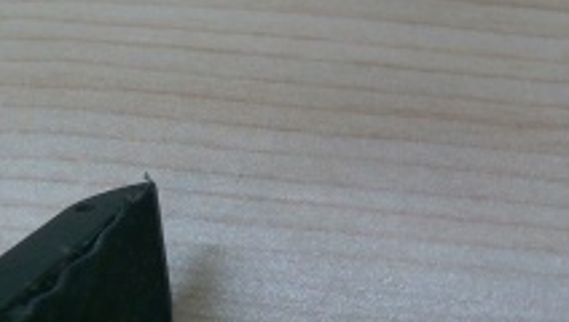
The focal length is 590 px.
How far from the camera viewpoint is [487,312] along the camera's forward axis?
0.091 meters

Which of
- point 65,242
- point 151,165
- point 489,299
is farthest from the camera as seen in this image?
point 151,165

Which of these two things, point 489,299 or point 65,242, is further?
point 489,299

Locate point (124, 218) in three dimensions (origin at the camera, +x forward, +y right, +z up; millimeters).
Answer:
(78, -19, -7)

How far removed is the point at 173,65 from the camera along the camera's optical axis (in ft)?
0.413

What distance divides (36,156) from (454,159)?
0.259 ft

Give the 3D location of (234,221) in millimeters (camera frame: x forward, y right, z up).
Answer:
(107, -8, -11)

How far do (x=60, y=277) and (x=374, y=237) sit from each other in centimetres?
5.2

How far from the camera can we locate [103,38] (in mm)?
132

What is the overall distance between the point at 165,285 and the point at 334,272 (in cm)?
2.7

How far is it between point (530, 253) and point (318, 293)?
37 millimetres

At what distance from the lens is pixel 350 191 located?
10.6cm

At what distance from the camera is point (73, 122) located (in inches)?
4.84

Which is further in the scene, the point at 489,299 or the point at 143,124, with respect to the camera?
the point at 143,124

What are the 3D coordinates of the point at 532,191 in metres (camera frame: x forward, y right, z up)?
(0.099, 0.045, -0.006)

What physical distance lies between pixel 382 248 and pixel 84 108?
0.215ft

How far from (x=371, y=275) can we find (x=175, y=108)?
0.051 meters

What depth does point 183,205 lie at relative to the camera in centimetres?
11.0

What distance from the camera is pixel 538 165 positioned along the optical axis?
10.1 cm

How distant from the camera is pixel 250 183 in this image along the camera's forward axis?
0.361 ft

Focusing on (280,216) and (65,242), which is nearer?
(65,242)

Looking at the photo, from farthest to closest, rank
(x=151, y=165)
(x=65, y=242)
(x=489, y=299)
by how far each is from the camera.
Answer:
(x=151, y=165) → (x=489, y=299) → (x=65, y=242)

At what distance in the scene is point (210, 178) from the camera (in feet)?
0.367
